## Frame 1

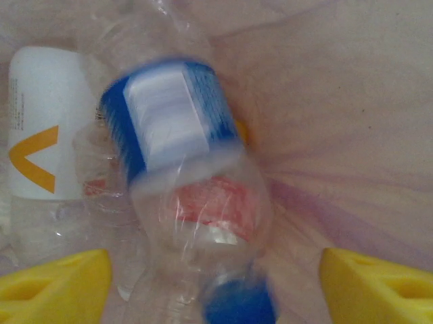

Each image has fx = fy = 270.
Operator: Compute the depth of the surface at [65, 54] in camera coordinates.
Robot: 17.4 cm.
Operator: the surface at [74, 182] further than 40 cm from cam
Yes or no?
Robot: No.
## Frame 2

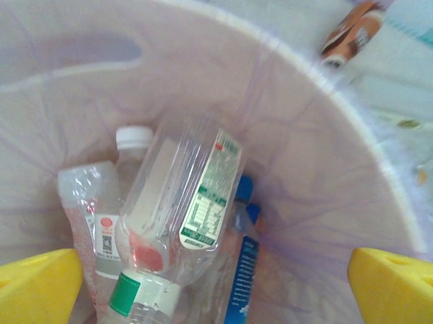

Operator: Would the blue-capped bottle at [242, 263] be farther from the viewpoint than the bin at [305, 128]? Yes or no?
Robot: Yes.
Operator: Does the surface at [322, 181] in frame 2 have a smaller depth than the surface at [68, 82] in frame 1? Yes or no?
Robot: Yes.
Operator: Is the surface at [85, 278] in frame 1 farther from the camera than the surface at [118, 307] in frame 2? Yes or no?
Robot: No.
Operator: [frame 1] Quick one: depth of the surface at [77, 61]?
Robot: 17.8 cm.
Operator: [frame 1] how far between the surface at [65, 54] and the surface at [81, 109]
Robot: 3.7 cm.
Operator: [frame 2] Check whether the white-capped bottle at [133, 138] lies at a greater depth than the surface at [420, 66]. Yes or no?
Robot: No.
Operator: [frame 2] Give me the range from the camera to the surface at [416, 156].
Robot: 44.3 cm.
